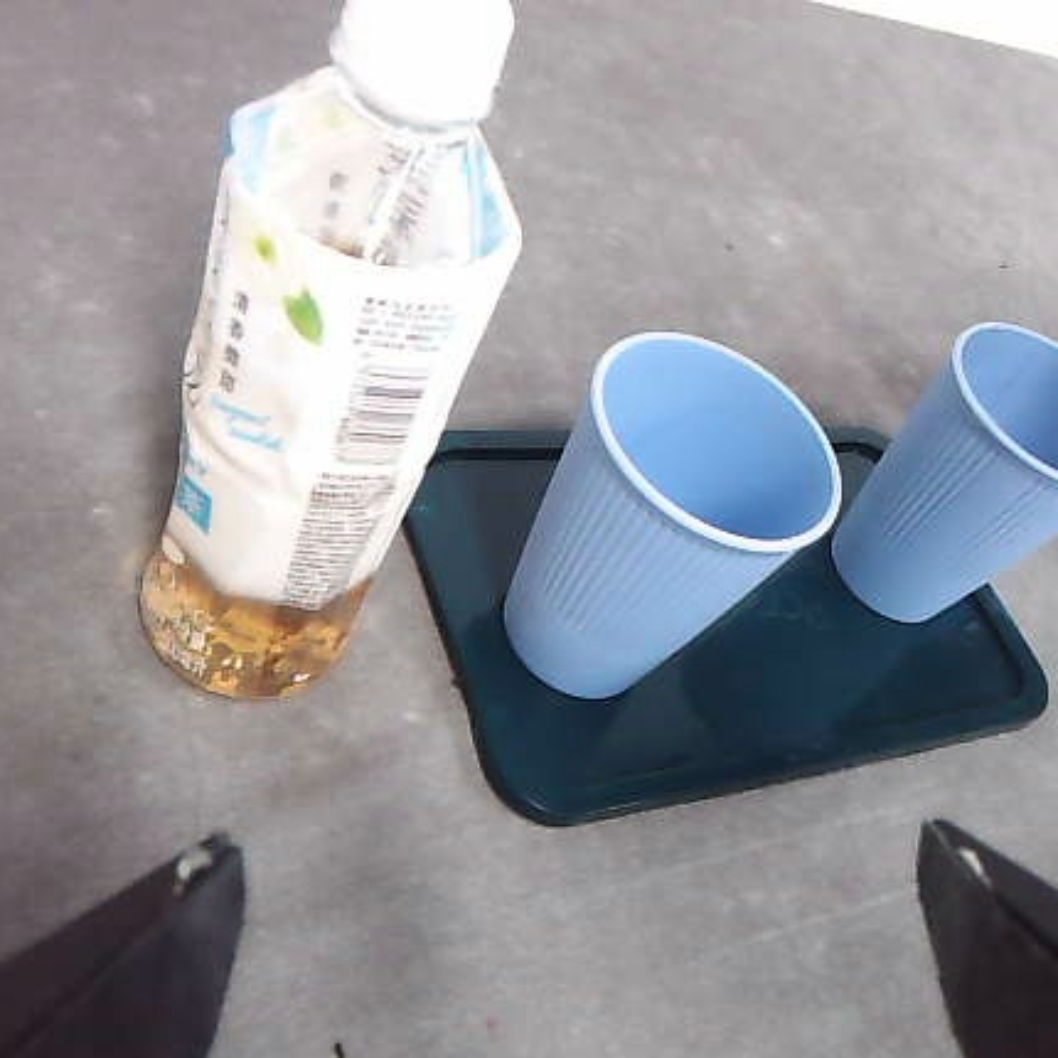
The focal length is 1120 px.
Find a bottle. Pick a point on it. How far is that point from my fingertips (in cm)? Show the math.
Where the fingertips would meet: pixel (593, 860), depth ~ 12.3 cm
Bottle: pixel (365, 234), depth ~ 22.9 cm
Forward = object depth - fingertip depth = 22.9 - 12.3 = 10.6 cm
Right of the fingertips ~ -4.6 cm
Down from the fingertips ~ -10.3 cm
Straight-line distance = sqrt(forward**2 + right**2 + down**2) = sqrt(10.6**2 + (-4.6)**2 + (-10.3)**2) = 15.5 cm
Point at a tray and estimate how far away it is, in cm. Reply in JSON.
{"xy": [803, 682], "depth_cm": 45.4}
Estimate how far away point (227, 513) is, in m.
0.288
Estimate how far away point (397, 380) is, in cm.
25.1
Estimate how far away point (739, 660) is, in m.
0.446
